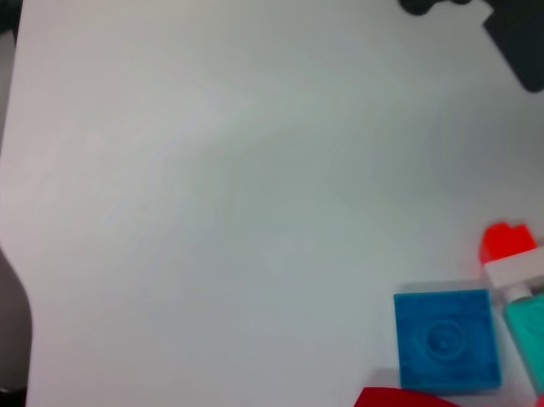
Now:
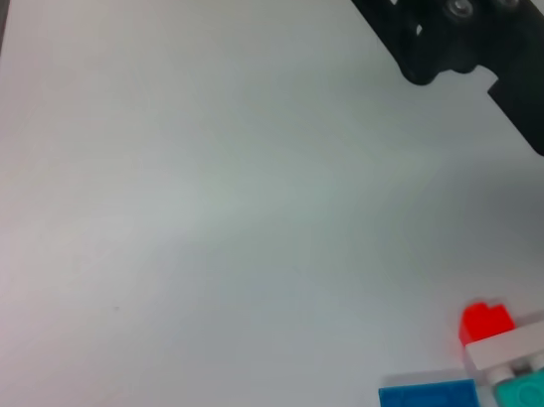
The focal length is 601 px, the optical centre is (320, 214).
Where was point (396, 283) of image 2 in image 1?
[422, 198]
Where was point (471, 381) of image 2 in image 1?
[486, 291]
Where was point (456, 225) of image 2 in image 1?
[489, 146]
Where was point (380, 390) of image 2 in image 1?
[395, 296]
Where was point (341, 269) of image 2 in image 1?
[369, 181]
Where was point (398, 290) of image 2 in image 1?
[423, 205]
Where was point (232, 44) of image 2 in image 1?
out of view
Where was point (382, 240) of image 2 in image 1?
[412, 156]
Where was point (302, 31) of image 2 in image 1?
out of view
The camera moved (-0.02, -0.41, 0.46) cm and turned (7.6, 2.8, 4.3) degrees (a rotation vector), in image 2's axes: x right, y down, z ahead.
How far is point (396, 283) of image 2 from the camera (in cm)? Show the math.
In image 1: (422, 198)
Lens distortion: small
Without the rotation = (422, 198) rotated by (-7.6, -2.8, -4.3) degrees = (394, 271)
Shift in y = 271 - 283 = -12 px
Pixels from centre = 271 - 214 = 57 px
Depth = (focal length · move down - pixels from centre · move ahead) / shift = (601 · (-0.41) - 57 · 0.46) / (-12) = (-246.41 - 26.22) / (-12) = -272.63 / (-12) = 22.7 cm
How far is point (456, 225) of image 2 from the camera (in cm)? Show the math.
In image 1: (489, 146)
Lens distortion: small
Without the rotation = (489, 146) rotated by (-7.6, -2.8, -4.3) degrees = (454, 215)
Shift in y = 215 - 225 = -10 px
Pixels from centre = 215 - 214 = 1 px
Depth = (focal length · move down - pixels from centre · move ahead) / shift = (601 · (-0.41) - 1 · 0.46) / (-10) = (-246.41 - 0.46) / (-10) = -246.87 / (-10) = 24.7 cm
